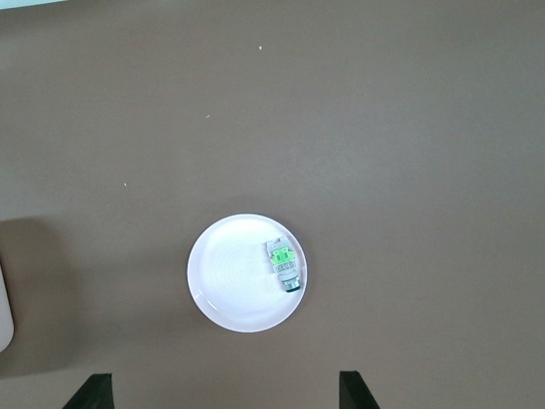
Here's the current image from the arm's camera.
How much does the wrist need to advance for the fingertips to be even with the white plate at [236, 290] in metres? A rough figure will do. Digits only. 0.44
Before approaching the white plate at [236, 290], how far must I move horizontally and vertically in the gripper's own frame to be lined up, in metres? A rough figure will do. 0.01 to the left; 0.07 down
